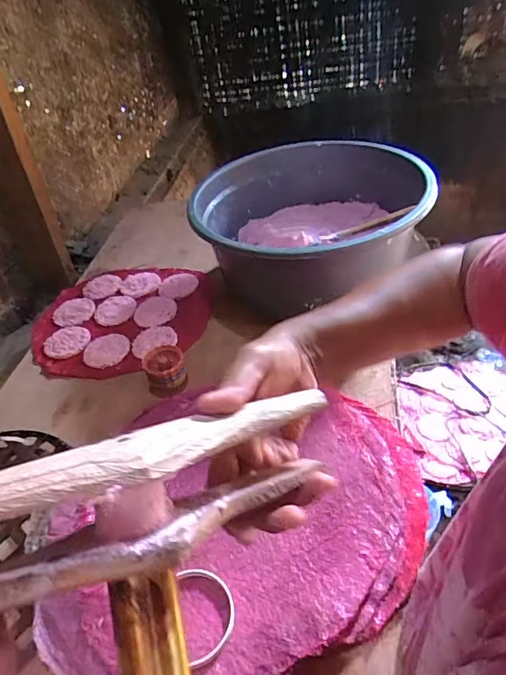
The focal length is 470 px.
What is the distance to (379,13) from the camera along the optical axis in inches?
75.61

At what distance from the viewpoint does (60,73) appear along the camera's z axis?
3.909ft

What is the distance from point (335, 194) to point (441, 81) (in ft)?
5.004

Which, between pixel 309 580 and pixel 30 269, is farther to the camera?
pixel 30 269

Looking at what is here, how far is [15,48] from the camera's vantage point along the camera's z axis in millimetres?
1029

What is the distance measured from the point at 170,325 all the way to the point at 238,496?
0.627 m

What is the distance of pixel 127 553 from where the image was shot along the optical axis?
0.211 meters

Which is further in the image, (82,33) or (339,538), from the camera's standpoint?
(82,33)

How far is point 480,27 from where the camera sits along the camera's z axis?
192.7cm

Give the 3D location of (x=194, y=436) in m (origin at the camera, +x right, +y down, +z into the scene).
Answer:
(-0.030, 0.052, 0.247)

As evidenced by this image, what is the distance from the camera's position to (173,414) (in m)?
0.703

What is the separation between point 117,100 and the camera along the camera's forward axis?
1.498m

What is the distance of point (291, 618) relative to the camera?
0.456 m

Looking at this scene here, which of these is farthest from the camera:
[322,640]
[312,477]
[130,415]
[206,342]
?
[206,342]

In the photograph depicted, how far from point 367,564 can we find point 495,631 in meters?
0.226

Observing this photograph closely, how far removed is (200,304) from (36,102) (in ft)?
2.171

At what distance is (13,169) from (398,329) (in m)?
0.906

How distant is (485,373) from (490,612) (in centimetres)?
111.0

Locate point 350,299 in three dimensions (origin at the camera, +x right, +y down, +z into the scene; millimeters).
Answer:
(87, -34, 422)

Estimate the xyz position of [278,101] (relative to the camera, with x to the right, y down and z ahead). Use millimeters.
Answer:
(110, -1030, 2058)

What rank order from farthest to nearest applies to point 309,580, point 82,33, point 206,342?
point 82,33 > point 206,342 > point 309,580

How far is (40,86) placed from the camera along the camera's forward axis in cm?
112.2

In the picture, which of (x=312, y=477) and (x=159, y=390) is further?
(x=159, y=390)
